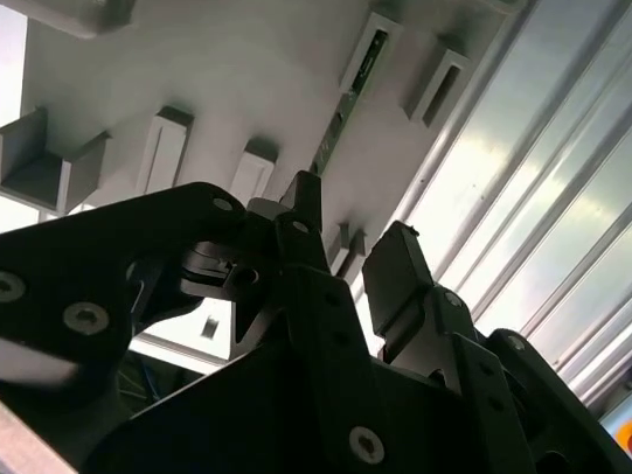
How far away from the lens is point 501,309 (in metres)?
0.304

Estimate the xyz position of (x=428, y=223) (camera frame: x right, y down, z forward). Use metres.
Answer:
(0.066, -0.008, 0.274)

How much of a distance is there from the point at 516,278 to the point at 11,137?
0.955 ft

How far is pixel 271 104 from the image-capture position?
235 millimetres

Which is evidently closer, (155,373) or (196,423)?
(196,423)

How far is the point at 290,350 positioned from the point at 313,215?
52mm

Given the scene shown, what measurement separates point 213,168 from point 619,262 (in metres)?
0.250

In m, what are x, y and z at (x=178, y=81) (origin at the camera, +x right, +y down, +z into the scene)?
(-0.069, -0.078, 0.232)

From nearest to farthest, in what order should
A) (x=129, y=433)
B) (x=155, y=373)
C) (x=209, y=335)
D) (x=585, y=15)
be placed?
(x=129, y=433), (x=585, y=15), (x=209, y=335), (x=155, y=373)

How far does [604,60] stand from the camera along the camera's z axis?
22.4cm

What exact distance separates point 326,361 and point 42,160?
0.239m

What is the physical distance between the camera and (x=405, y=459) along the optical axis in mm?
73

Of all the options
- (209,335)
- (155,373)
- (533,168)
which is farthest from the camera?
(155,373)

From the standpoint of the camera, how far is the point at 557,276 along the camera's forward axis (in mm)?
288

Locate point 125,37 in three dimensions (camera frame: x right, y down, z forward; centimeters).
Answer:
(-9.1, -9.6, 22.2)

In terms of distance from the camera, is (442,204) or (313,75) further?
(442,204)

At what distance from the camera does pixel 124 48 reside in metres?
0.225

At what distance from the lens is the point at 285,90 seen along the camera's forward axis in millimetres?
232

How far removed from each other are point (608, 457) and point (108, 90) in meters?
0.249

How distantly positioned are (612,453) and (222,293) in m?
0.089

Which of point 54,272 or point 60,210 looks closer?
point 54,272

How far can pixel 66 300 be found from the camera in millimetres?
71

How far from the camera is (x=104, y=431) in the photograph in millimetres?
66
